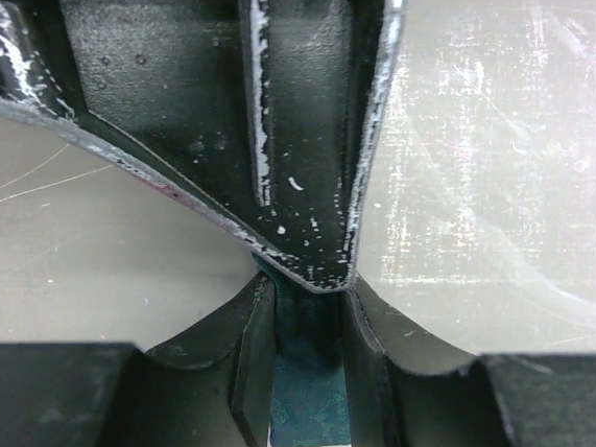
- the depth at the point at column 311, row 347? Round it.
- Depth: 14 cm.
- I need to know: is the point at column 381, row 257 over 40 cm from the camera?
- no
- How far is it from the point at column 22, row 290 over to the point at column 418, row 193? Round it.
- My estimate is 20 cm.
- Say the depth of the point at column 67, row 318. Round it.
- The depth is 20 cm.
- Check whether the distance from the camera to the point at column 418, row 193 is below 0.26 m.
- yes
